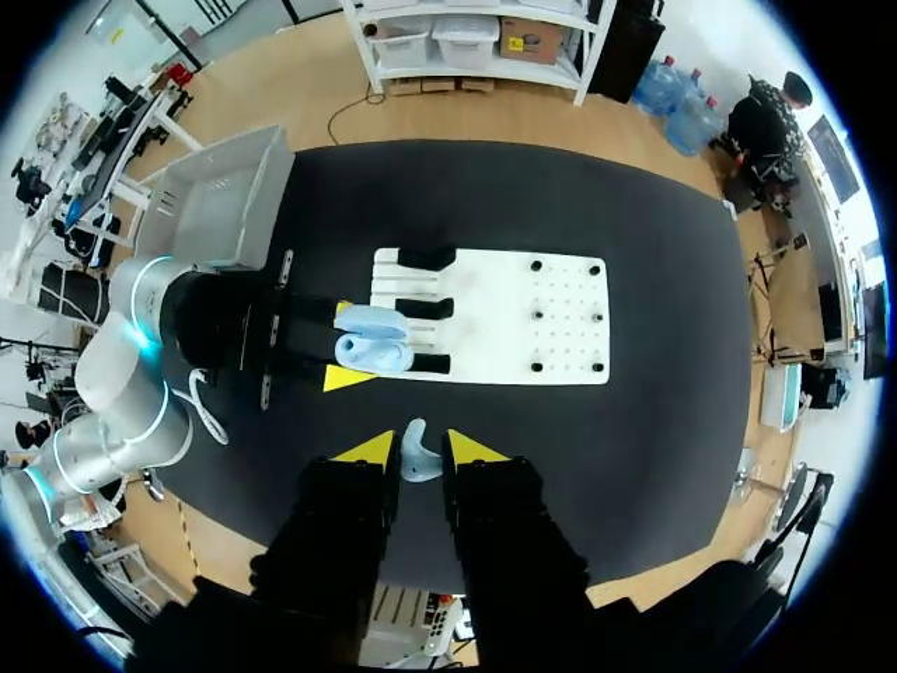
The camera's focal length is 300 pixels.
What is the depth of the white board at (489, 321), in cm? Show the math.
Real size ≈ 15.7 cm
Opposite edges: (488, 383), (492, 252)
Size in the image = √((492 - 488)² + (383 - 252)²) = 131 px
Distance = focal length × real size / size in the image = 300 × 15.7 / 131 = 36.0 cm
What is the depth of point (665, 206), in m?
0.337
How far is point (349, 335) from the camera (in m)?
0.192
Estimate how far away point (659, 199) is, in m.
0.339
